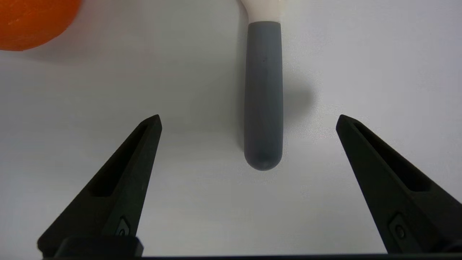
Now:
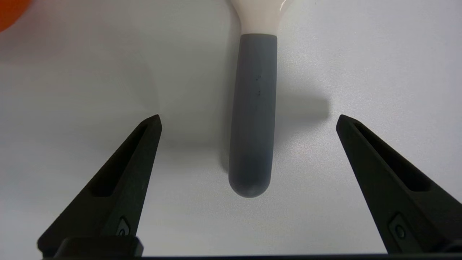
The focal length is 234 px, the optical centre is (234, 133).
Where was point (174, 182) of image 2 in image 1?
[196, 162]
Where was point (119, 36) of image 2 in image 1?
[145, 33]
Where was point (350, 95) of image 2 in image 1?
[353, 74]
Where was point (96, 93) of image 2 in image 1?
[128, 84]
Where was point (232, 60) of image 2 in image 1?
[242, 48]
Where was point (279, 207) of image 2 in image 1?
[293, 183]
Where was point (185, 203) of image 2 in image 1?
[206, 181]
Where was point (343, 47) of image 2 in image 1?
[343, 29]
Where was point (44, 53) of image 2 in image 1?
[86, 53]
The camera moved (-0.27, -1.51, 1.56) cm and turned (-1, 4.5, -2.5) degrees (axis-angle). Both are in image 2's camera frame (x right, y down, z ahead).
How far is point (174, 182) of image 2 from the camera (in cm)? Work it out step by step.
Match in image 1: (196, 162)
Lens distortion: small
With the camera's turn undone = (196, 162) rotated by (1, -4.5, 2.5) degrees = (176, 156)
Disparity in y = 156 - 182 = -26 px
Pixels from centre = 156 - 133 = 23 px
Depth = (focal length · move down - pixels from centre · move ahead) / disparity = (234 · (-1.51) - 23 · 1.56) / (-26) = (-353.34 - 35.88) / (-26) = -389.22 / (-26) = 15.0 cm
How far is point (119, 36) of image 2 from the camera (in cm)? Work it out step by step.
Match in image 1: (145, 33)
Lens distortion: small
With the camera's turn undone = (145, 33) rotated by (1, -4.5, 2.5) degrees = (127, 20)
Disparity in y = 20 - 36 = -16 px
Pixels from centre = 20 - 133 = -113 px
Depth = (focal length · move down - pixels from centre · move ahead) / disparity = (234 · (-1.51) - (-113) · 1.56) / (-16) = (-353.34 - (-176.28)) / (-16) = -177.06 / (-16) = 11.1 cm
